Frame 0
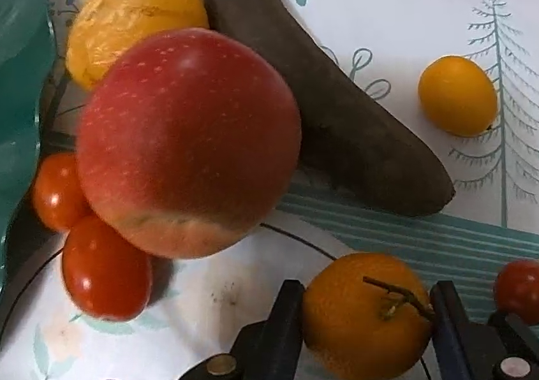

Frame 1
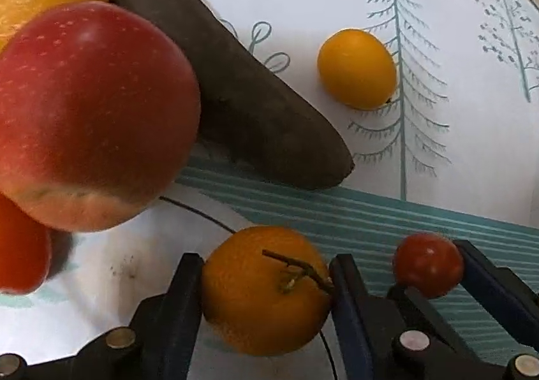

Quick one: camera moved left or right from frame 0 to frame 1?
right

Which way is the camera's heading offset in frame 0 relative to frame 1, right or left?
left

